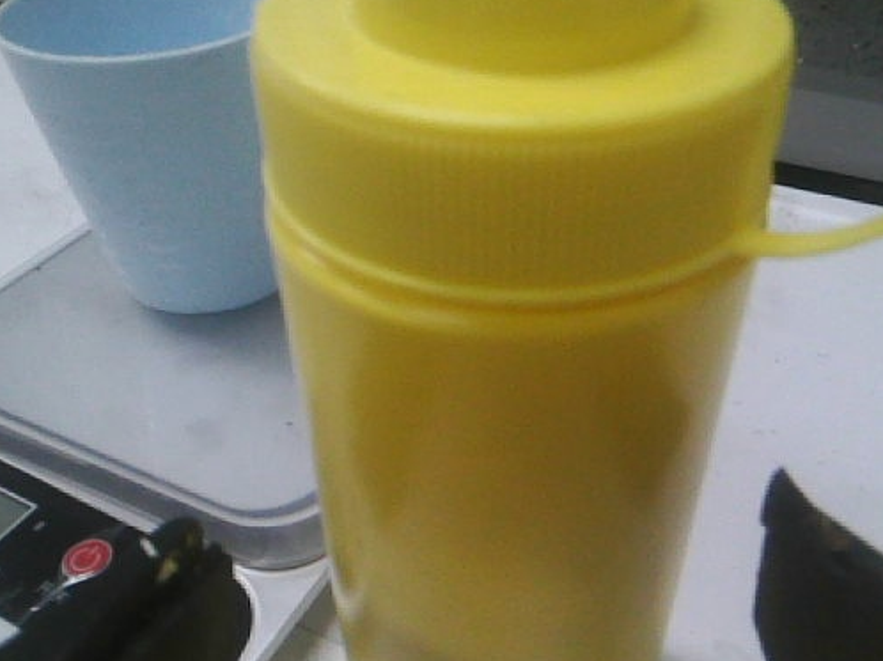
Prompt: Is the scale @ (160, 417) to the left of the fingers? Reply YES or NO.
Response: YES.

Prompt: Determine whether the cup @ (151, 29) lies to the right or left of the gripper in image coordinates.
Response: Left.

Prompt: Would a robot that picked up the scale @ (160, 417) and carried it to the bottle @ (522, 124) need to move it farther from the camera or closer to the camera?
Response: Closer.

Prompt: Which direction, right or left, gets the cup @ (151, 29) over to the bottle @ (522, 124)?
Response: Right.

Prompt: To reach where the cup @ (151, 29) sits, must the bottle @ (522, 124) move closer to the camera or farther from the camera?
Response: Farther.

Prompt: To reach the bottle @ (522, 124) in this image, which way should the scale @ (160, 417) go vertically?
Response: Up.

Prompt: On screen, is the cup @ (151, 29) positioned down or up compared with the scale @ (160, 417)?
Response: Up.

